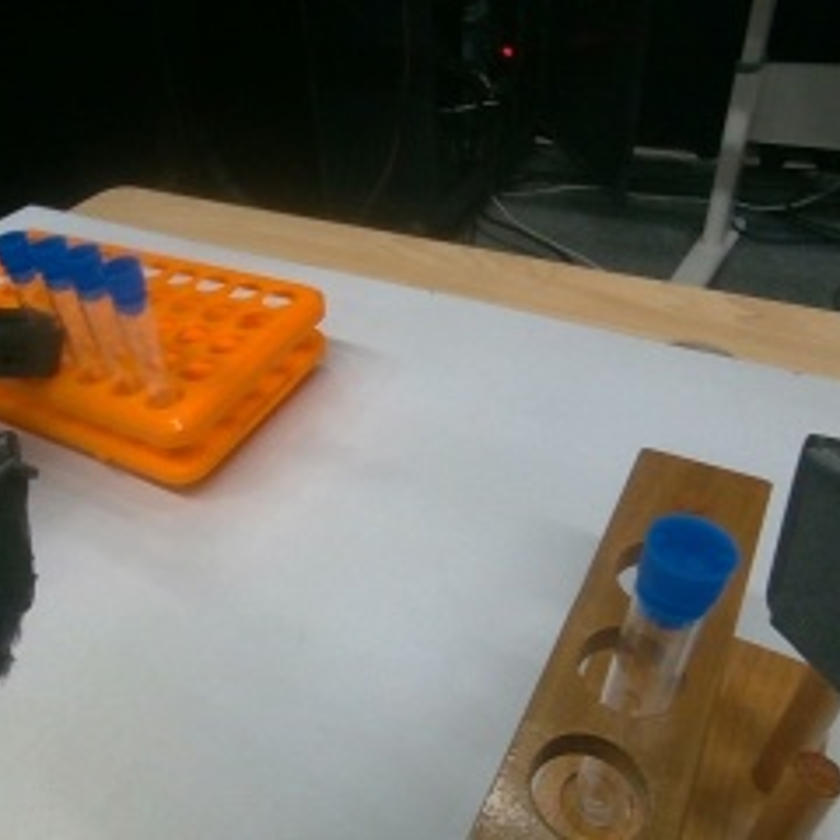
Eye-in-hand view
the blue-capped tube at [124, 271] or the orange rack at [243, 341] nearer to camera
The blue-capped tube.

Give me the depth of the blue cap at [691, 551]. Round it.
About 14 cm.

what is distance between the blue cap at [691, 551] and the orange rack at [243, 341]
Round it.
About 26 cm.

